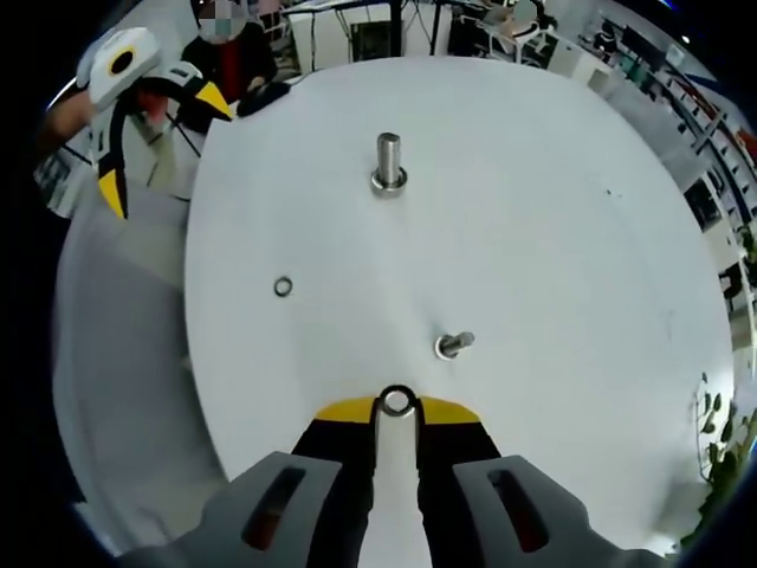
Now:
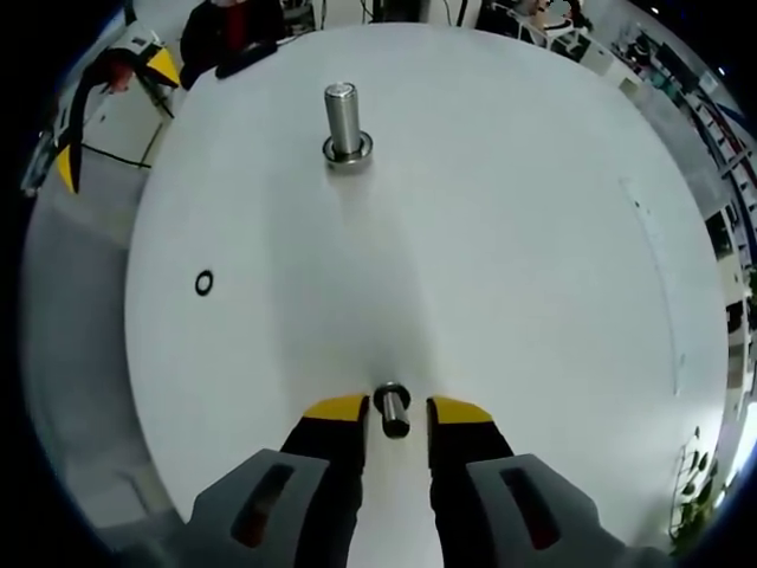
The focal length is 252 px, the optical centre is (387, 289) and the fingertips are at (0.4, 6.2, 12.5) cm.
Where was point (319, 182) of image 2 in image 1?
[367, 206]
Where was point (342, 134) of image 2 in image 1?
[387, 168]
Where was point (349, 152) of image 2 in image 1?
[390, 182]
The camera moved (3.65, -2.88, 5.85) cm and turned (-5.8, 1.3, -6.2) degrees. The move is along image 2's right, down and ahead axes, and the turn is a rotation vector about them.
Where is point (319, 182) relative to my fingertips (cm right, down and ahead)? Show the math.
Match in image 1: (367, 206)
Lens distortion: too large to triangulate
Depth by eye ≈ 16.6 cm
Right of the camera ≈ -4.9 cm
Down from the camera ≈ -7.7 cm
Offset = (right, down, depth) - fingertips = (-4.9, -7.7, 16.6) - (0.4, 6.2, 12.5) = (-5.3, -13.9, 4.1) cm
Between the fingers? no
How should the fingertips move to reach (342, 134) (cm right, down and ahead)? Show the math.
Match in image 1: (387, 168)
Lens distortion: too large to triangulate
Depth by eye ≈ 13.4 cm
Right of the camera ≈ -2.8 cm
Down from the camera ≈ -9.7 cm
Offset = (right, down, depth) - fingertips = (-2.8, -9.7, 13.4) - (0.4, 6.2, 12.5) = (-3.2, -15.9, 0.9) cm
Between the fingers? no
